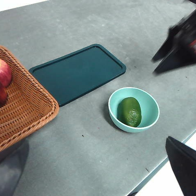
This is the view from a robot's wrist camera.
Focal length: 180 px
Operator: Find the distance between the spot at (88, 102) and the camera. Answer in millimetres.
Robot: 497 millimetres
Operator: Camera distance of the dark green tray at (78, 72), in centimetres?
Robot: 55.7 centimetres
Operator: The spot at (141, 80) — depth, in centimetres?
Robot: 56.9 centimetres
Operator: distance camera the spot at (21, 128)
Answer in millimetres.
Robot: 416 millimetres
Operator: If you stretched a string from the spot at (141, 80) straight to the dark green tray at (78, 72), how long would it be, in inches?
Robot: 7.7 inches
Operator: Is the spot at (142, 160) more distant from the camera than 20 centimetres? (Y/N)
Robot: Y
